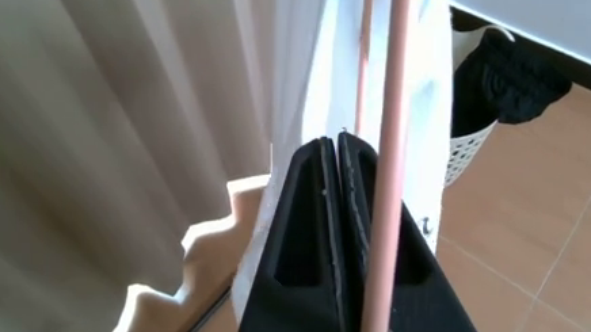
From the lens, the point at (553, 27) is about 1.522 m away.
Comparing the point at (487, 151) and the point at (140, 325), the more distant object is the point at (487, 151).
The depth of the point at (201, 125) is 1.045 m.
